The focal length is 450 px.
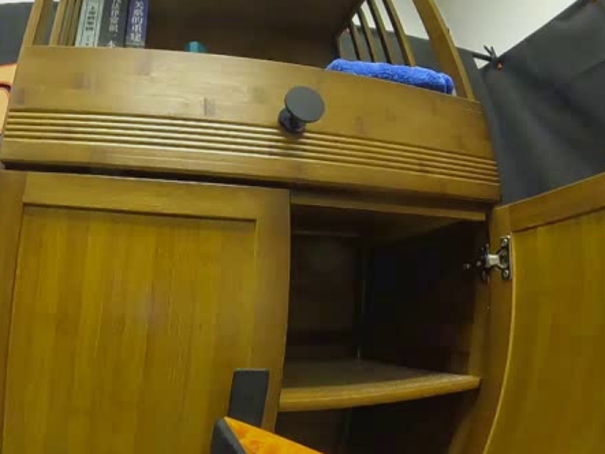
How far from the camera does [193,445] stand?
0.37 meters

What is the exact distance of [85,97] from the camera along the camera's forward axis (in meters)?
0.37

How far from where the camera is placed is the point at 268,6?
84.6 cm

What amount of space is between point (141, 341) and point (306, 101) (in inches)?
11.65

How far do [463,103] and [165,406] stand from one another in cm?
54.2

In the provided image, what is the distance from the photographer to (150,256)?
1.197ft

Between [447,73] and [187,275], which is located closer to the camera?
[187,275]

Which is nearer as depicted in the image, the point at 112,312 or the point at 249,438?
the point at 249,438

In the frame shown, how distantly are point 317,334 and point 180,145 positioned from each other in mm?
487

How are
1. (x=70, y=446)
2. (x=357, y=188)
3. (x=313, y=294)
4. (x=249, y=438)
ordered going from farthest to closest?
(x=313, y=294)
(x=357, y=188)
(x=70, y=446)
(x=249, y=438)

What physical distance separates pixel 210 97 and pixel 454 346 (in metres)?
0.48

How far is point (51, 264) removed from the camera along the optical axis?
12.80 inches

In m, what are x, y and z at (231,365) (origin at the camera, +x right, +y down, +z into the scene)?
(-0.058, 0.146, 0.388)

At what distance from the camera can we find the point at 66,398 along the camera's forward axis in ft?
1.04

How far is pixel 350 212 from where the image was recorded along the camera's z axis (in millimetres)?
489

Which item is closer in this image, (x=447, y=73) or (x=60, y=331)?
(x=60, y=331)

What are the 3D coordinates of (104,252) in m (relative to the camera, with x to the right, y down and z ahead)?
(-0.169, 0.026, 0.347)

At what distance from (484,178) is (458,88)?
165 mm

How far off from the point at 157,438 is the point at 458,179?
452 millimetres

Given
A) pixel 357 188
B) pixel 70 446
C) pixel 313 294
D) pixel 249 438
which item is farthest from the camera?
pixel 313 294

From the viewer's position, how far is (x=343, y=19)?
3.023ft

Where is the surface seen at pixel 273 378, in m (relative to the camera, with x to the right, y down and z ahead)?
(-0.017, 0.162, 0.402)

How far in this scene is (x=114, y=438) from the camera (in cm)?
33.4
